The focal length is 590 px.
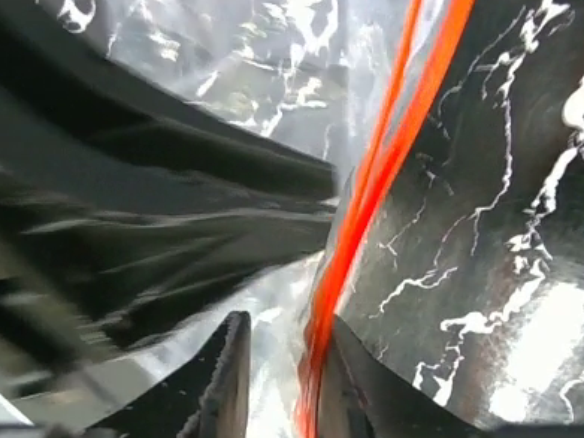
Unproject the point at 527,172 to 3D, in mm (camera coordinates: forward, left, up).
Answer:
(240, -96, 19)

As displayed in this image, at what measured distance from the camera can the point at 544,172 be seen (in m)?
0.236

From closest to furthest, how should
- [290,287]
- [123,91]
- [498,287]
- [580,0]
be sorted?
[123,91] < [580,0] < [498,287] < [290,287]

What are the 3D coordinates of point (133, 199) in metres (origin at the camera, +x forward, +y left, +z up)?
(0.131, 0.035, 0.004)

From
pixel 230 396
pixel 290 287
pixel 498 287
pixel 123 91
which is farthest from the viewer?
pixel 290 287

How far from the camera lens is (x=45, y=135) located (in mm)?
116

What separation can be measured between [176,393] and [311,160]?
10.6cm

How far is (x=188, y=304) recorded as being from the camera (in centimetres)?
17.5

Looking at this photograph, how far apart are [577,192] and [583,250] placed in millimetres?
24

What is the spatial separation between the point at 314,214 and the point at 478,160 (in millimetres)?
110

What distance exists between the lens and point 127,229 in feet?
0.464

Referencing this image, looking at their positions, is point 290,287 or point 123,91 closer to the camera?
point 123,91

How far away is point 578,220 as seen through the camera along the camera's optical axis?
0.232m

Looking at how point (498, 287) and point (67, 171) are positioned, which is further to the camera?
point (498, 287)

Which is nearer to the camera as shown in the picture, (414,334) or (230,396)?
(230,396)

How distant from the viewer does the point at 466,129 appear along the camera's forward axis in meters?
0.250

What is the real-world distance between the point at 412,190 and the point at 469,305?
0.187 feet

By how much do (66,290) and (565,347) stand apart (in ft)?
0.657

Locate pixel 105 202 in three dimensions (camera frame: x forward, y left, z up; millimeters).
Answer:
(124, 40, 3)

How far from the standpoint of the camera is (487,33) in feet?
0.790

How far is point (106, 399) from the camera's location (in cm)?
38.4

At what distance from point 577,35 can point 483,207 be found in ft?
0.245

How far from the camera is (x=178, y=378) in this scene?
9.8 centimetres
